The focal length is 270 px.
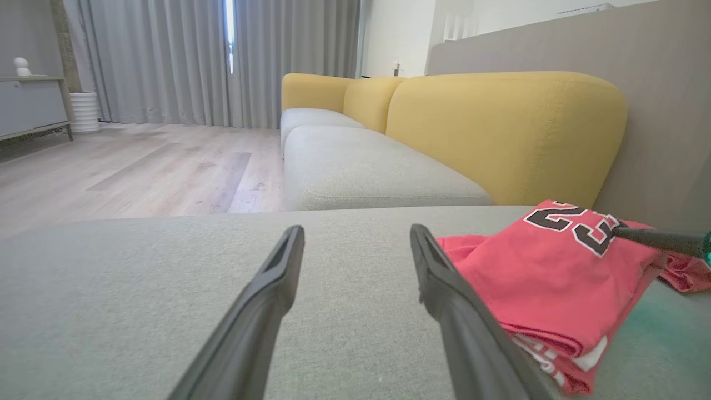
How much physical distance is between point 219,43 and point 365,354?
3.73m

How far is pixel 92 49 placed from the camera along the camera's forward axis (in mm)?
2685

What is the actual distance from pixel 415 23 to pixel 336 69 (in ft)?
5.47

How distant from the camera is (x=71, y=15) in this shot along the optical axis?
2417mm

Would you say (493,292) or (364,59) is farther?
(364,59)

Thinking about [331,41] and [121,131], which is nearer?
[121,131]

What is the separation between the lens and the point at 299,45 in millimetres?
3156

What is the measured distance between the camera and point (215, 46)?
2973 mm

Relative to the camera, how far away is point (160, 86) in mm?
2984

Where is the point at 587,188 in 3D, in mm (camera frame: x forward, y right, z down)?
(739, 652, -65)

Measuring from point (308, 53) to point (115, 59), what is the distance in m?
2.07

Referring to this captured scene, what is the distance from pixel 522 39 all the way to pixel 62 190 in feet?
7.24

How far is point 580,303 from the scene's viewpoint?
0.23 metres

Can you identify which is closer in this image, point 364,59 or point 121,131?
point 121,131

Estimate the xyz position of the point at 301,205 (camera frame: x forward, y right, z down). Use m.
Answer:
(0.638, -0.124, -0.014)

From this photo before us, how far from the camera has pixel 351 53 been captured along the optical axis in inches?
130.90

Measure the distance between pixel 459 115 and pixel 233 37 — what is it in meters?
3.09

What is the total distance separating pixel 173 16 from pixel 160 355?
12.534ft

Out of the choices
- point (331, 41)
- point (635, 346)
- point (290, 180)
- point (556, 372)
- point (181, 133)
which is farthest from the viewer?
point (331, 41)

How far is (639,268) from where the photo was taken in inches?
10.39

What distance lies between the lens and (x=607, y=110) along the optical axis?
2.155 feet

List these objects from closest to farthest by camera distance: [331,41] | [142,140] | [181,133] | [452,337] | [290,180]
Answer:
[452,337] → [290,180] → [142,140] → [181,133] → [331,41]

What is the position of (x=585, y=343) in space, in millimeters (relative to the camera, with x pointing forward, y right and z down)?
(190, 169, 96)
